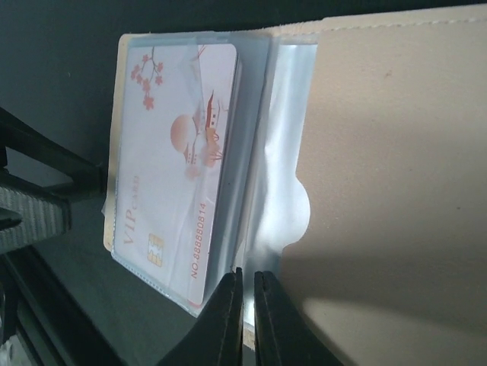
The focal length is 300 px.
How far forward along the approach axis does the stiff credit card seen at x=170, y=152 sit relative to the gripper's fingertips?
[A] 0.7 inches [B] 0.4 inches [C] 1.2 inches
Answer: C
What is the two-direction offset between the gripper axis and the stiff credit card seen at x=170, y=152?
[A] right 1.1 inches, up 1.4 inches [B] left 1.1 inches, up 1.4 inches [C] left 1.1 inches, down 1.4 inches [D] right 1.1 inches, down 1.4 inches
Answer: B
